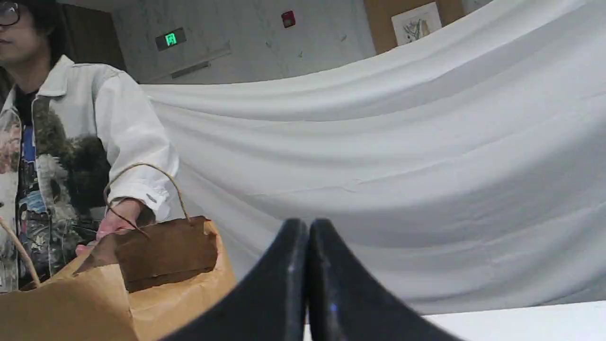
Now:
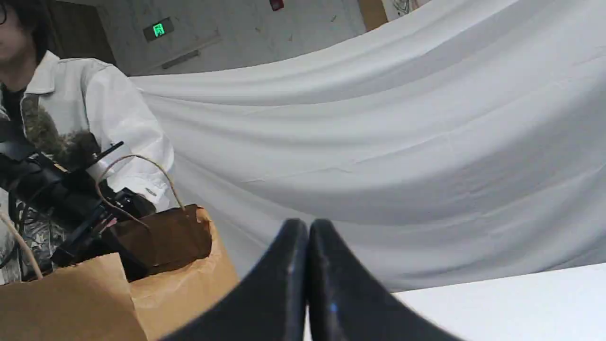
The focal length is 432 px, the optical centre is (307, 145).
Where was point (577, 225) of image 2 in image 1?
[579, 259]
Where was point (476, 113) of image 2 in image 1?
[482, 140]
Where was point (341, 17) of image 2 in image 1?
[351, 37]
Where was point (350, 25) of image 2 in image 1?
[359, 45]
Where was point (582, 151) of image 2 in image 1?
[587, 185]
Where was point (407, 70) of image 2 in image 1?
[416, 94]
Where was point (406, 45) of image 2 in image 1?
[416, 69]
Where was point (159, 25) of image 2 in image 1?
[171, 35]
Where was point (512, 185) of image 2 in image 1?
[515, 215]
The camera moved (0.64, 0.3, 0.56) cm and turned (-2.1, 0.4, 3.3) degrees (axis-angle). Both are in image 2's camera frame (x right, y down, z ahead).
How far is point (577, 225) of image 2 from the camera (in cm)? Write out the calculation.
Same point in image 1: (579, 259)
Lens distortion: small
With the camera's turn undone = (579, 259) rotated by (2.1, -0.4, -3.3) degrees = (578, 226)
Disparity in x = 578 - 577 = 1 px, too small to triangulate
Estimated depth ≈ 106.4 cm
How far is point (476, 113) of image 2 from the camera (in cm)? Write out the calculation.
Same point in image 1: (482, 140)
Lens distortion: small
With the camera's turn undone = (482, 140) rotated by (2.1, -0.4, -3.3) degrees = (478, 114)
Disparity in x = 478 - 476 = 2 px, too small to triangulate
Estimated depth ≈ 109.0 cm
